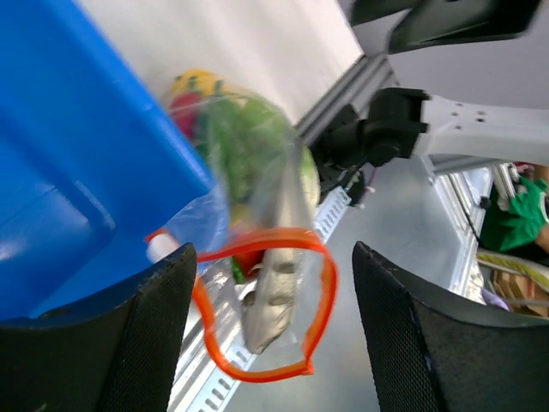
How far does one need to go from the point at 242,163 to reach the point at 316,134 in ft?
0.850

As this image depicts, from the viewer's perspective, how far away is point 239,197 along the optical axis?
27.4cm

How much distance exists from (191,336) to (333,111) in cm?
40.2

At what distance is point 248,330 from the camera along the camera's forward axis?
30.8cm

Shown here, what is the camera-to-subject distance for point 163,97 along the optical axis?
338mm

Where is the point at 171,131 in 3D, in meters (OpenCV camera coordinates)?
(-0.067, -0.046, 0.218)

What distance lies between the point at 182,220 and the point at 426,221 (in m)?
0.646

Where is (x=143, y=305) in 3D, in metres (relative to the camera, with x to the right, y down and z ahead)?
(-0.036, 0.028, 0.090)

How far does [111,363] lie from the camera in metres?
0.073

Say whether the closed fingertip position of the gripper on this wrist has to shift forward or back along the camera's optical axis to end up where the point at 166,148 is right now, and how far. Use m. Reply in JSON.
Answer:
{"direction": "forward", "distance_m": 0.070}

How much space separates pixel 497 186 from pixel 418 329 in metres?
1.343

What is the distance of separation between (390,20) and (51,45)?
2.083 feet

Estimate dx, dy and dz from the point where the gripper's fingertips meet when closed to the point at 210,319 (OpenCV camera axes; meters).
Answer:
(-0.043, 0.064, 0.082)

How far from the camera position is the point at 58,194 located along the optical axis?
27.5 centimetres

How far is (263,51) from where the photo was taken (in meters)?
0.464

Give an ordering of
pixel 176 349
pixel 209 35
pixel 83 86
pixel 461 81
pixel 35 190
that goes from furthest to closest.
pixel 461 81
pixel 209 35
pixel 35 190
pixel 83 86
pixel 176 349

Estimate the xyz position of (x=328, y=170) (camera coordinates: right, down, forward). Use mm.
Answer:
(80, -49, 503)

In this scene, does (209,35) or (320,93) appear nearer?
(209,35)

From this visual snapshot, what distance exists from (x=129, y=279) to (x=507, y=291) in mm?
4271

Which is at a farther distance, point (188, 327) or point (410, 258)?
point (410, 258)

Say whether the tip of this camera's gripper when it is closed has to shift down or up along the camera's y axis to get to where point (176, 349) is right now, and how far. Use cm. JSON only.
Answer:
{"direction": "down", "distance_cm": 3.5}

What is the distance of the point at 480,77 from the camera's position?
0.636 m

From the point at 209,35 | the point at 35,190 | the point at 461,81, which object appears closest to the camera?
the point at 35,190

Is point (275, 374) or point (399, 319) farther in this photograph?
point (275, 374)

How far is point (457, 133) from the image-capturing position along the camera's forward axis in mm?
392

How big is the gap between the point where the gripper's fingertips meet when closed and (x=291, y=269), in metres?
0.141

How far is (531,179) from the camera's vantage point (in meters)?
1.235
